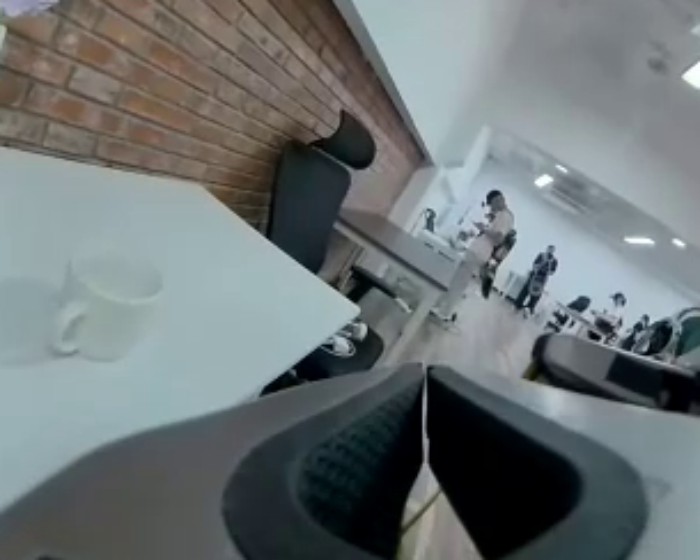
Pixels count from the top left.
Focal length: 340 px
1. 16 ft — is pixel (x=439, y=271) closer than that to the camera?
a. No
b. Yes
b
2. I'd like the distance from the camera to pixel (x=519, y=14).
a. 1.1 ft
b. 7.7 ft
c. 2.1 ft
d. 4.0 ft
b
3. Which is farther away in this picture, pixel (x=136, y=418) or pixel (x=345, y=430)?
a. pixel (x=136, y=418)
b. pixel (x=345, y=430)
a
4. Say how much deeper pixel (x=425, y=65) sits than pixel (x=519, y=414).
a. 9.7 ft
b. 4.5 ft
b
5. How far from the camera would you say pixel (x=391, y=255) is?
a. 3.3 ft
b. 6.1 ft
b
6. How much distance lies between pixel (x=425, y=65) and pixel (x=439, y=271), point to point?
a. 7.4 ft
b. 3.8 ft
b
